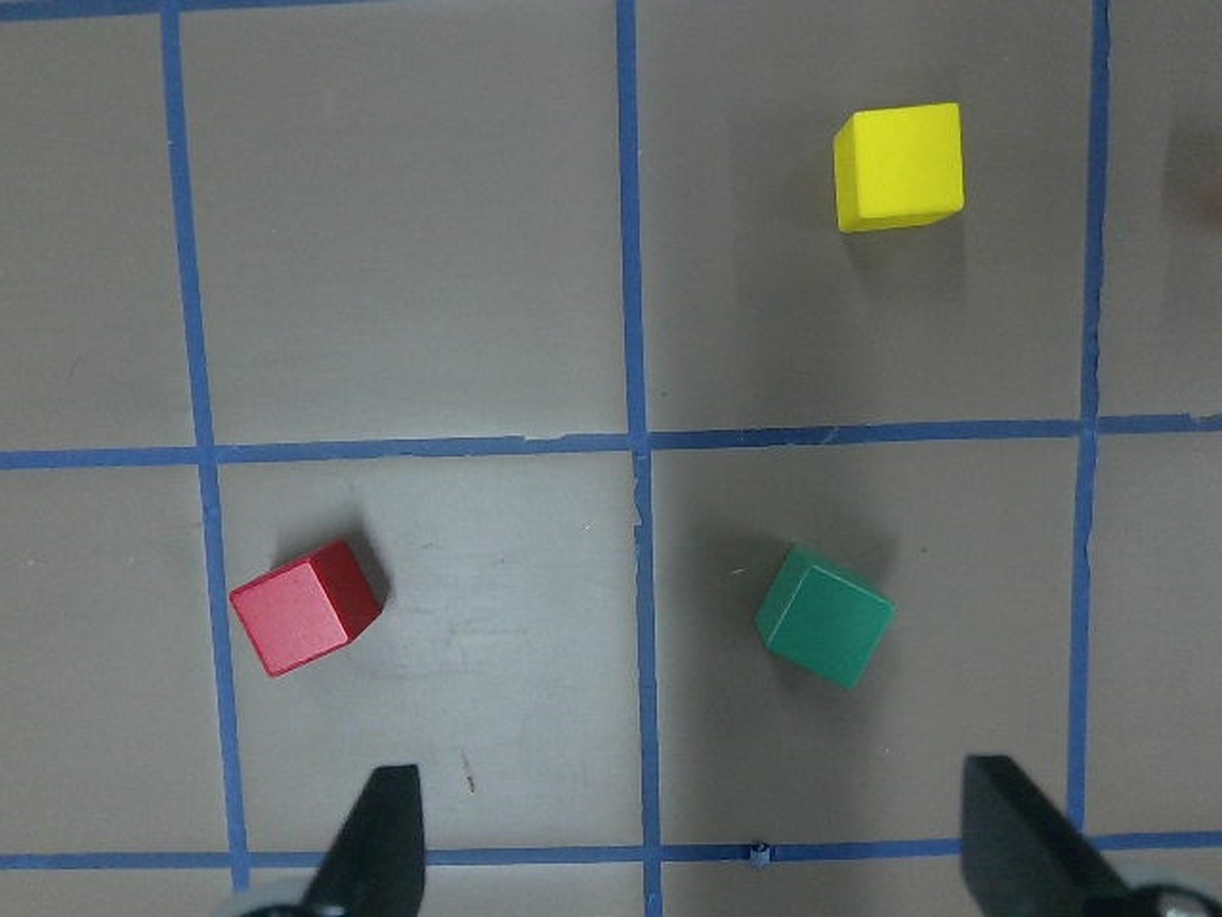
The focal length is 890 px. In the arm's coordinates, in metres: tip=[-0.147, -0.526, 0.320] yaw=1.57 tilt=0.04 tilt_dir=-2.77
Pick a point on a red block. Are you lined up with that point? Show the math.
Red block: pixel (312, 606)
Going straight down, the gripper lands at: (653, 522)
Gap right in the image ~ -0.173 m
Gap up in the image ~ -0.031 m
Image right, in the arm's axes = (cos(yaw), sin(yaw)) = (cos(1.57), sin(1.57)) = (0.001, 1.000)
Image up, in the arm's axes = (-sin(yaw), cos(yaw)) = (-1.000, 0.001)
Move = gap right * image right + gap up * image up = -0.173 * (0.001, 1.000) + (-0.031) * (-1.000, 0.001) = (0.031, -0.173) m
New position = tip + move = (-0.147, -0.526) + (0.031, -0.173) = (-0.116, -0.699) m
Distance to move = sqrt(0.031**2 + (-0.173)**2) = 0.176 m
Lined up (within 0.02 m)? 0.176 >= 0.02, so no
